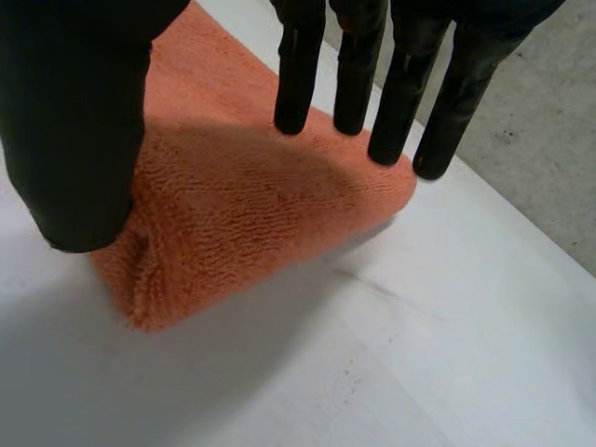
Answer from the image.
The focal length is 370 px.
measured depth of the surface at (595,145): 524 mm
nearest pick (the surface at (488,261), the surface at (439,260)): the surface at (439,260)
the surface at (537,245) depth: 477 mm
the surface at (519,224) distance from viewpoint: 506 mm
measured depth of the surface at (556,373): 246 mm
